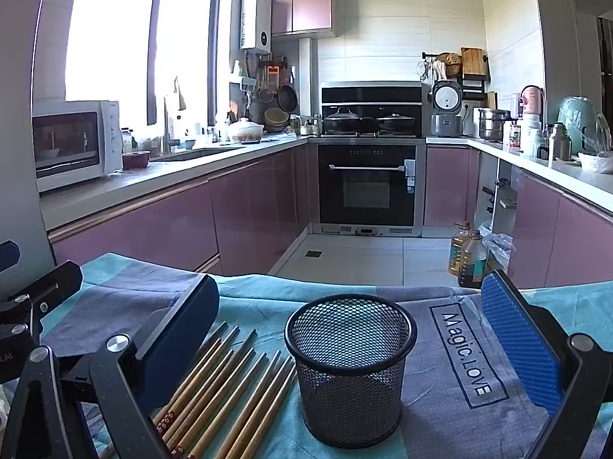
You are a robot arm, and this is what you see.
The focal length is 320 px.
| the oven at (371, 180) width estimate | 82 cm |
| the bamboo chopstick at (265, 424) z-depth | 20 cm |
| Distance (the bamboo chopstick at (265, 424), the oven at (371, 180)) | 230 cm |
